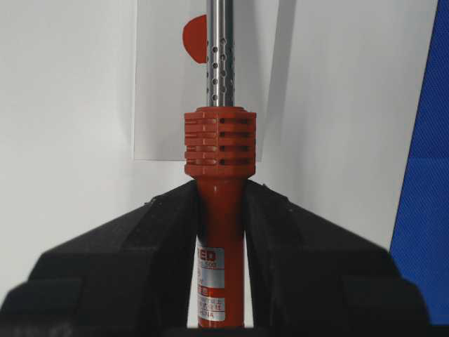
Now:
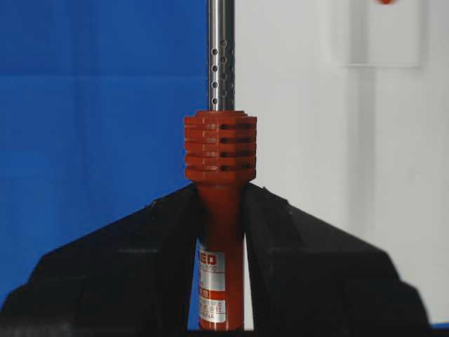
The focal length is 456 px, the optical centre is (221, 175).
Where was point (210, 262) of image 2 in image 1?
moved
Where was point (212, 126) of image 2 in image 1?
moved
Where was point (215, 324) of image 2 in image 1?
moved
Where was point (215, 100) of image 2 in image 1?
moved
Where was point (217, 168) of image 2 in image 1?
moved
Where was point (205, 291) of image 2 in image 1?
moved
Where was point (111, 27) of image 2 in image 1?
out of view
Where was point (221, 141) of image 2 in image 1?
moved
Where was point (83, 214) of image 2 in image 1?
out of view
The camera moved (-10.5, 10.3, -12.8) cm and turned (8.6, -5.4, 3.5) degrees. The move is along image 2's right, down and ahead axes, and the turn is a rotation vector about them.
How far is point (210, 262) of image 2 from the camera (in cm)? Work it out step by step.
Match in image 1: it moved, so can't triangulate
Estimated depth ≈ 15.4 cm
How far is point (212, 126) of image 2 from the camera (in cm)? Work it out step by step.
Match in image 1: it moved, so can't triangulate
Estimated depth ≈ 14.7 cm
